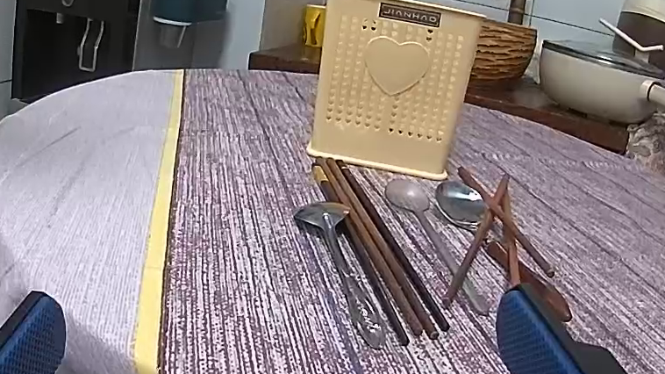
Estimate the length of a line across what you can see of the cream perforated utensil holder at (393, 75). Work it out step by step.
Real size ≈ 13.0 cm
Edge pixels: (320, 70), (463, 97)
Size in pixels = √((463 − 320)² + (97 − 70)²) = 146 px
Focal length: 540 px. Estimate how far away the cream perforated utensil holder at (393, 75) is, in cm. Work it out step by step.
Distance from the camera = focal length × real size ÷ size in pixels = 540 × 13.0 ÷ 146 = 48.1 cm
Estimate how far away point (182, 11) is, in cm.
99.0
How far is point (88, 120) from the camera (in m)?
0.500
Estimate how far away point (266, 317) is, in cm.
24.9
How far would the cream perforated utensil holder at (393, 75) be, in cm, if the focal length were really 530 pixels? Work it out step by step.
Distance from the camera = focal length × real size ÷ size in pixels = 530 × 13.0 ÷ 146 = 47.2 cm
